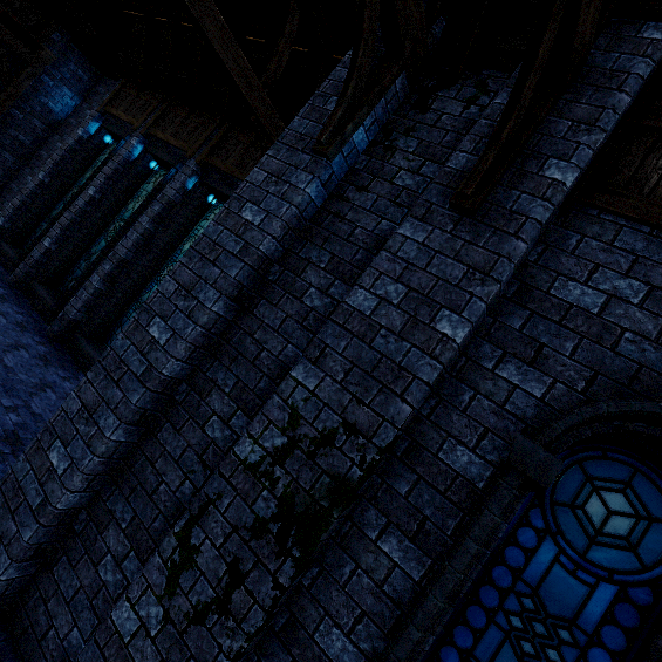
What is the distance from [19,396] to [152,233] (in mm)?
4972

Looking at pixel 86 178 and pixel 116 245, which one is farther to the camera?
pixel 86 178

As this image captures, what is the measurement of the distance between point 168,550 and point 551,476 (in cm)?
277

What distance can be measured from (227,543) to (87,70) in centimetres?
1698

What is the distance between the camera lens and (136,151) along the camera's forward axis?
11515 mm

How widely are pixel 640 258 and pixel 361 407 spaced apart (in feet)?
7.63

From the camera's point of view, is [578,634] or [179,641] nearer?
[578,634]

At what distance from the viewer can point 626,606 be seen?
2.40 m

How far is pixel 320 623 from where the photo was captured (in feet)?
8.64

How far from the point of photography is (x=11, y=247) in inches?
482

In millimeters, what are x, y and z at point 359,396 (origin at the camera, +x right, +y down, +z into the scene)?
(216, 486, 2788)

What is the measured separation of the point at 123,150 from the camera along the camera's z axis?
11436 millimetres

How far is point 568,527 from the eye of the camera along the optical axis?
8.67 ft

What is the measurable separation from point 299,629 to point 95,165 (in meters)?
14.7

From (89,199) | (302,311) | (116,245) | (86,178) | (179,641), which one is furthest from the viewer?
(86,178)

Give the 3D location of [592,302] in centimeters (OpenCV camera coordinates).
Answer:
(193, -21, 267)

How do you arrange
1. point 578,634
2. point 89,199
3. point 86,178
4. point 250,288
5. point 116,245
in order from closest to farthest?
point 578,634 → point 250,288 → point 116,245 → point 89,199 → point 86,178

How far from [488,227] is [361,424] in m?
1.80

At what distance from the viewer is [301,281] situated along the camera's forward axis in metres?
3.71

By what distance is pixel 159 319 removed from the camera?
3819mm

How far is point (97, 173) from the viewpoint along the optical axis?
11973 millimetres

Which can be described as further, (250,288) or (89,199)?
(89,199)

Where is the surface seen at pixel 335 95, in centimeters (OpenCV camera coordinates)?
(6, -255, 403)
